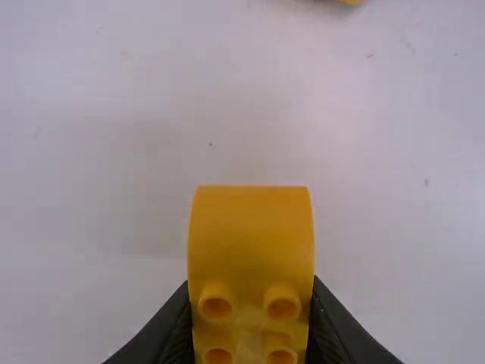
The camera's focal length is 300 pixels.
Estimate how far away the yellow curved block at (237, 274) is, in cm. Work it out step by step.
True span ≈ 3.2 cm
Edges: (188, 274), (313, 274)
Apparent span = 313 − 188 = 125 px
Distance = focal length × true span ÷ apparent span = 300 × 3.2 ÷ 125 = 7.7 cm
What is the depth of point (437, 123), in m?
0.130
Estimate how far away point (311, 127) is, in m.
0.133
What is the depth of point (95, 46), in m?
0.129
